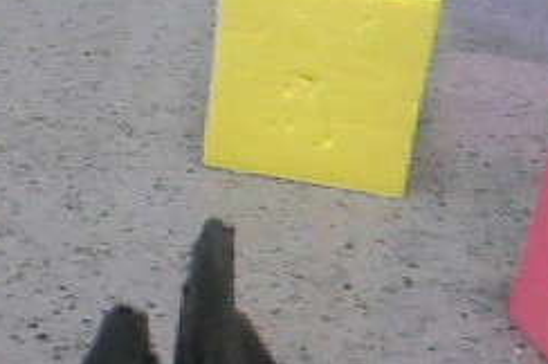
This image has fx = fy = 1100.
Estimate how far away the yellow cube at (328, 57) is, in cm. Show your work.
Actual size ≈ 6.0 cm
Edges: (213, 41), (427, 71)
Size in pixels = √((427 - 213)² + (71 - 41)²) = 216 px
Distance = focal length · actual size / size in pixels = 1100 · 6.0 / 216 = 30.6 cm
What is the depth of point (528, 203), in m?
0.328
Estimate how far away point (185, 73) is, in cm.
39.3
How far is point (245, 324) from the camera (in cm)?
11.5
